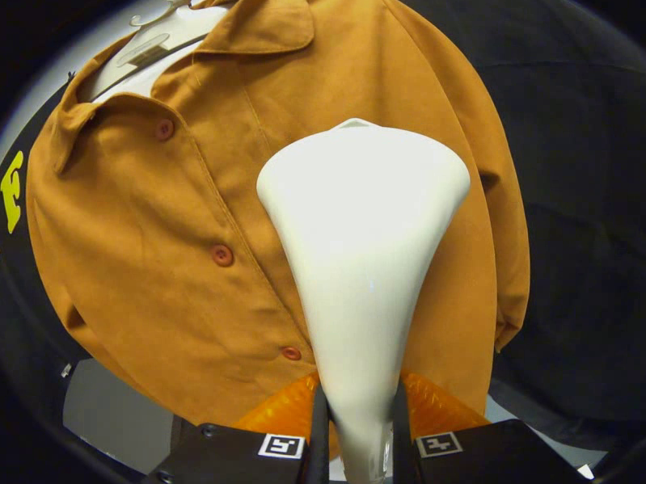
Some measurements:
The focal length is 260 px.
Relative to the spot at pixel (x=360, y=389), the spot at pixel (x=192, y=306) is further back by 3.2 in.
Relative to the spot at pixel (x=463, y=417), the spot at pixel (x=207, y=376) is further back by 4.8 in.
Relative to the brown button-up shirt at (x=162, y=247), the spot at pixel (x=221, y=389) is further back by 1.3 in.
